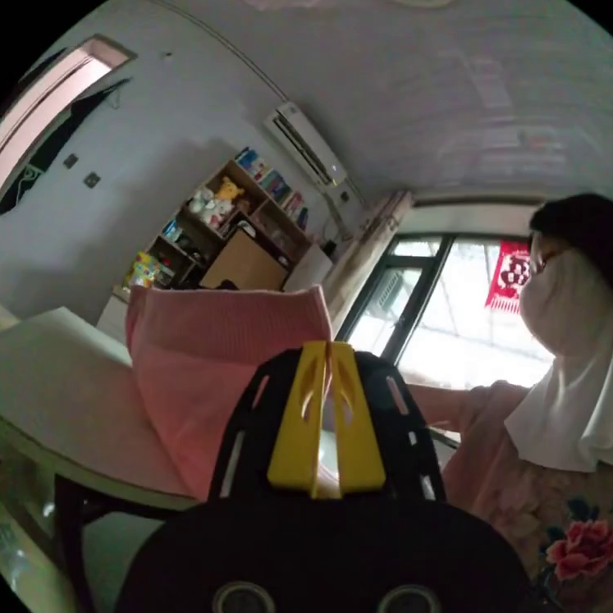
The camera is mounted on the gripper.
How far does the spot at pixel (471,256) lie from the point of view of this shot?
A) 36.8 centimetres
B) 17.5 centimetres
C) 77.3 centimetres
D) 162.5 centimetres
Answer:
D
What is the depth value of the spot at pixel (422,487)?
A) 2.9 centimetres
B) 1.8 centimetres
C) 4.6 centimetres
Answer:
C
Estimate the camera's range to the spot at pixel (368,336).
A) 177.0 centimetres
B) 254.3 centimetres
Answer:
A
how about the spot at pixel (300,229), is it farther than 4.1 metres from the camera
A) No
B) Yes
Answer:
A
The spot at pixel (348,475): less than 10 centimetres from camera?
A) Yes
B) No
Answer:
A
